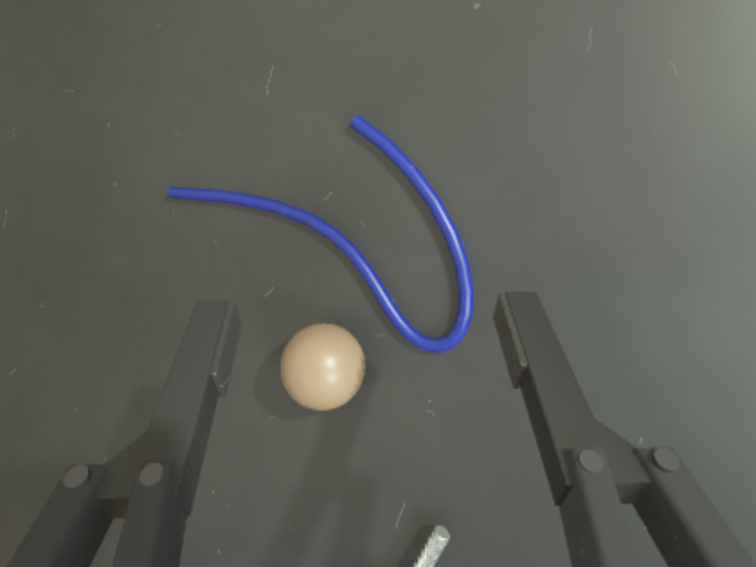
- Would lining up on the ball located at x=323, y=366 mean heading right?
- no
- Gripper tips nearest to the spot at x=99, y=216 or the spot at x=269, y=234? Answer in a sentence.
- The fingertips lie closer to one of the spot at x=99, y=216 and the spot at x=269, y=234: the spot at x=269, y=234.
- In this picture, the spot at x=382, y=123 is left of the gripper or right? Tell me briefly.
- The spot at x=382, y=123 lies to the gripper's right.
